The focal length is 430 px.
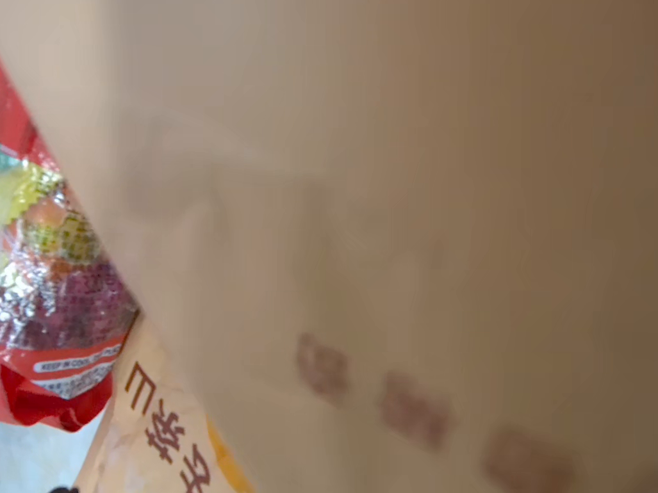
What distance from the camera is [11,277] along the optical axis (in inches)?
4.27

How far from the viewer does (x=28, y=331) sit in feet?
0.372

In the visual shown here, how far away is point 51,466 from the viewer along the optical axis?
201 millimetres

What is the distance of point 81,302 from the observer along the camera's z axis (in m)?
0.120

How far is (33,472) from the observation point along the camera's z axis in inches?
8.37

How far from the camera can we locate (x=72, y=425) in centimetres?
14.7

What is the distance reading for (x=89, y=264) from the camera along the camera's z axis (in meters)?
0.119
